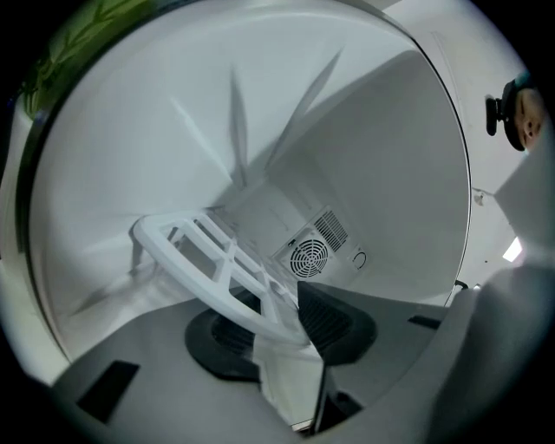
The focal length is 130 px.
### What distance separates the point at (381, 252) from the camera? In millimeters, please. Number only.
244

### Estimate, in the real 3D scene, the distance from the point at (293, 221) to the point at (379, 114). In millimeters, please. Number only.
191

### Give a pixel on a round fan vent, and its distance along the optical axis in millimeters.
(308, 257), 244 mm

